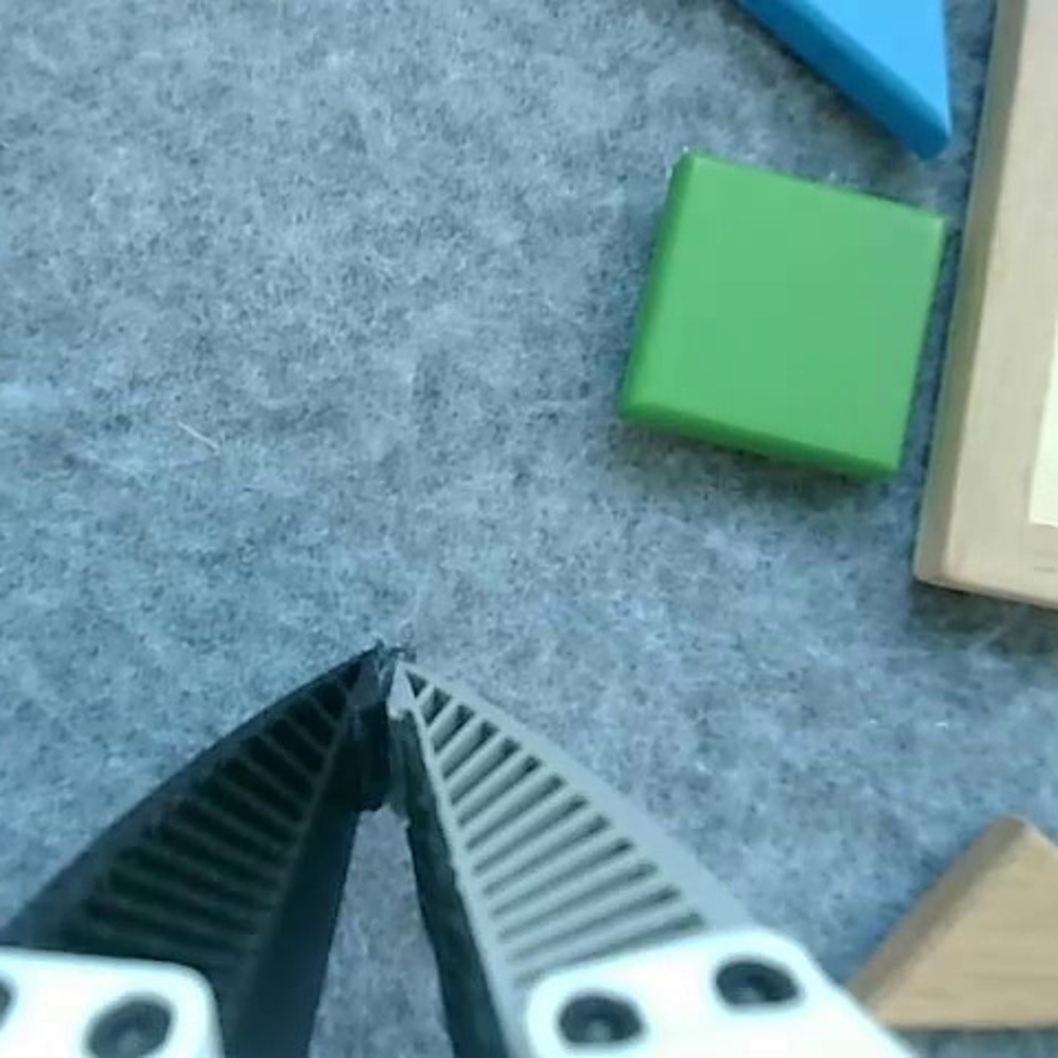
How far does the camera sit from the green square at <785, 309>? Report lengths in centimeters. ~12.6 cm.
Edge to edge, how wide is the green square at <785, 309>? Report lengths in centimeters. ~3.6 cm.
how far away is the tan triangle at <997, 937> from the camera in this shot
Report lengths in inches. ~4.7 in.
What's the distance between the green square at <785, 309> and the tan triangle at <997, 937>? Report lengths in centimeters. ~8.1 cm.
